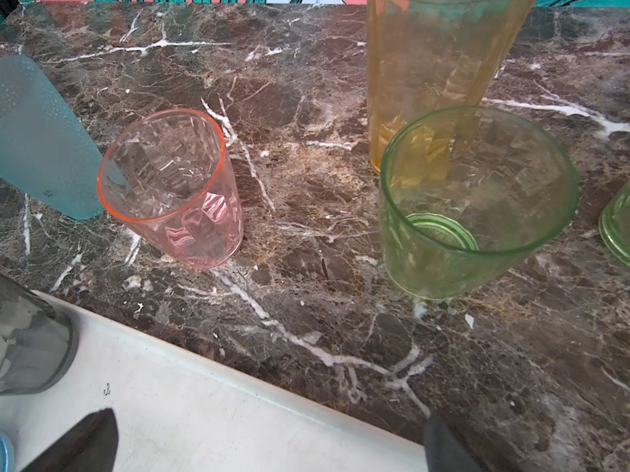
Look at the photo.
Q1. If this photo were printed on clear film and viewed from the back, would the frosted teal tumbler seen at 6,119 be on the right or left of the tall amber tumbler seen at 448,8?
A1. right

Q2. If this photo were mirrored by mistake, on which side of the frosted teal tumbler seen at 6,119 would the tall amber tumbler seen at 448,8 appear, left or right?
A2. left

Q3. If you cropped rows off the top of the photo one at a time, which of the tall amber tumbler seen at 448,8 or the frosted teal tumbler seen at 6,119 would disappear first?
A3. the tall amber tumbler

